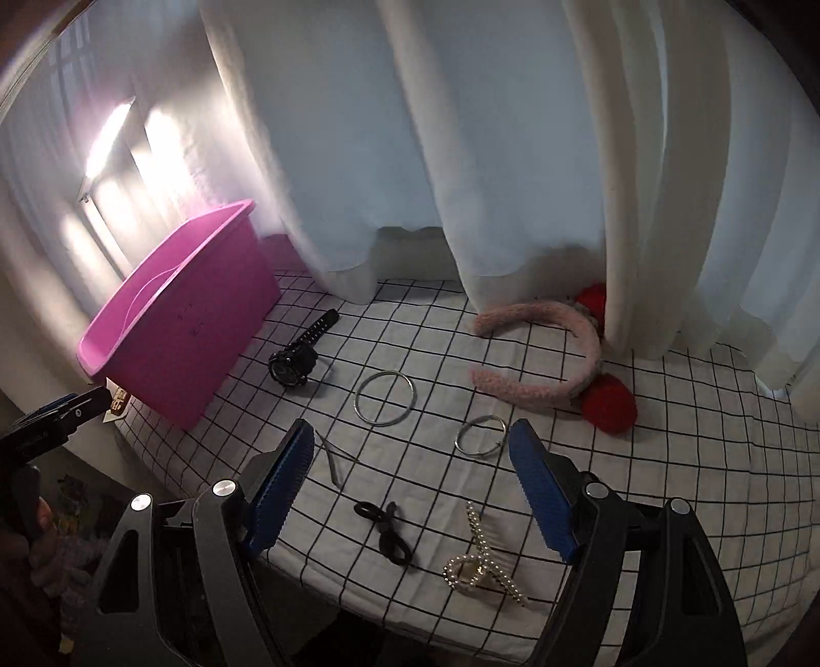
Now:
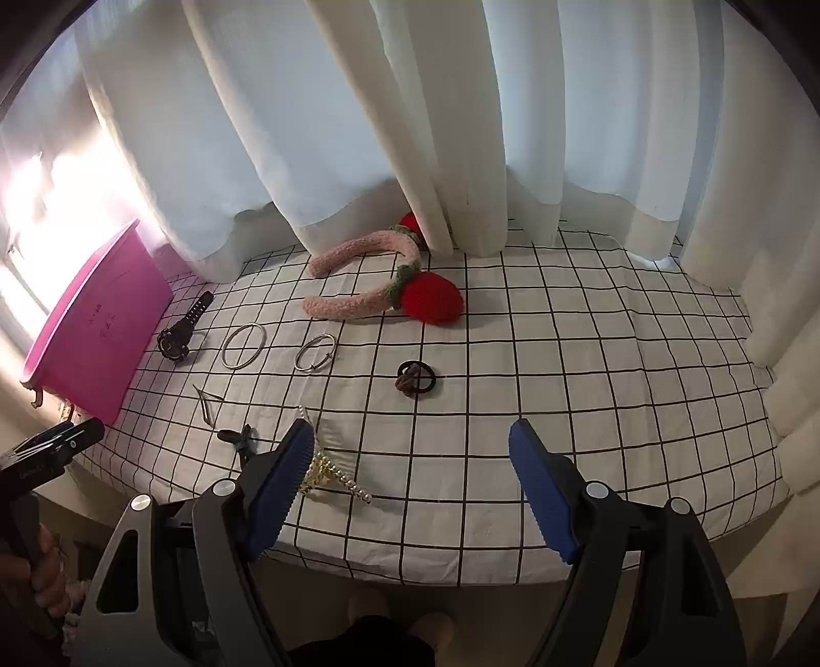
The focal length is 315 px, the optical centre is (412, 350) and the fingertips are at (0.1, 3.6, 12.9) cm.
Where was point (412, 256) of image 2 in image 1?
[594, 349]
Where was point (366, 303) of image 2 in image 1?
[550, 397]
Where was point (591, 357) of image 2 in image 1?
[716, 487]
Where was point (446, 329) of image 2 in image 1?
[614, 438]
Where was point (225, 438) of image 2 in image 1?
[365, 514]
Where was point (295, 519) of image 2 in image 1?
[440, 609]
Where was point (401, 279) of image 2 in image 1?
[590, 379]
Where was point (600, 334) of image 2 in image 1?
[727, 465]
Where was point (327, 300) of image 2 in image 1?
[504, 379]
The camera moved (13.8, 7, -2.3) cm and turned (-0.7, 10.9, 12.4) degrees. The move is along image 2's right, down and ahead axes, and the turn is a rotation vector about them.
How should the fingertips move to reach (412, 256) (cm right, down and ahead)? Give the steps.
In image 1: (594, 349)
Lens distortion: too large to triangulate
Depth by eye ≈ 35.7 cm
Right of the camera ≈ 0.0 cm
Down from the camera ≈ -10.9 cm
Offset = (right, down, depth) - fingertips = (0.0, -10.9, 35.7) - (0.1, 3.6, 12.9) = (-0.1, -14.5, 22.8) cm
Would the fingertips close on that exact spot? no
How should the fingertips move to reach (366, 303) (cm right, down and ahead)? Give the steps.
In image 1: (550, 397)
Lens distortion: too large to triangulate
Depth by eye ≈ 33.7 cm
Right of the camera = (x - centre x) × depth / focal length = (366 - 412) × 33.7 / 315 = -4.9 cm
Down from the camera = (y - centre y) × depth / focal length = (303 - 350) × 33.7 / 315 = -5.0 cm
Offset = (right, down, depth) - fingertips = (-4.9, -5.0, 33.7) - (0.1, 3.6, 12.9) = (-5.0, -8.6, 20.8) cm
Would the fingertips close on that exact spot? no
